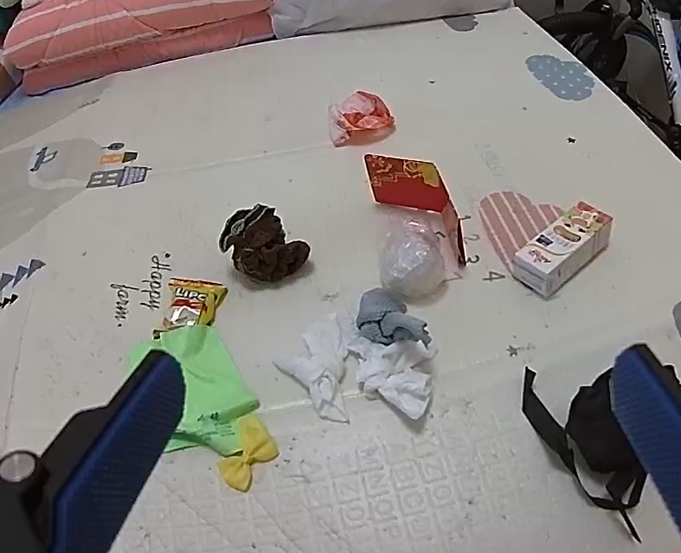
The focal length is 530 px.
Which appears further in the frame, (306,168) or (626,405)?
(306,168)

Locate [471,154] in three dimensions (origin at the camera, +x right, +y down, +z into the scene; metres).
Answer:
(0.179, -0.167, 0.702)

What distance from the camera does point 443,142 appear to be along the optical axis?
28.49 inches

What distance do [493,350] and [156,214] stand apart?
0.458 meters

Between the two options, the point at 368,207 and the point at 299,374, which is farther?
the point at 368,207

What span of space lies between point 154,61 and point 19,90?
0.384 meters

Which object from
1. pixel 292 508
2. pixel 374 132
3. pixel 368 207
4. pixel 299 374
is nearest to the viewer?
pixel 292 508

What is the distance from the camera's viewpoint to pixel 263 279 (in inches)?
22.76

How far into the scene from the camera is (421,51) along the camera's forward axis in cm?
90.2

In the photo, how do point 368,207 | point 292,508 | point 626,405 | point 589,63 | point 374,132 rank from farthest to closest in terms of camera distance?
1. point 589,63
2. point 374,132
3. point 368,207
4. point 292,508
5. point 626,405

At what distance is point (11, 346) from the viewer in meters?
0.545

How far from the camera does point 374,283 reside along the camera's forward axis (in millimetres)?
577

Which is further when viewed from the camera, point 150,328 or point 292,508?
point 150,328

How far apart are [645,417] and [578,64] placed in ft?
2.984

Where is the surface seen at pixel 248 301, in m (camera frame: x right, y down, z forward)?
(-0.101, 0.029, 0.580)

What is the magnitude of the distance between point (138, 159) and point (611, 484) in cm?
74.1

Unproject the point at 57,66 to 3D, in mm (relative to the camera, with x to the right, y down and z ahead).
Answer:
(-614, -418, 949)

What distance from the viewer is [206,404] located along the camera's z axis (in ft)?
1.628

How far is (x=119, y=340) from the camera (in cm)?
55.0

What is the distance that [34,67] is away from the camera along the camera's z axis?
3.096 feet

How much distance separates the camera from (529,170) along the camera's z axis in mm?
667

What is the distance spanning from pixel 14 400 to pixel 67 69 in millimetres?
756

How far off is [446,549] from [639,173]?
1.769ft
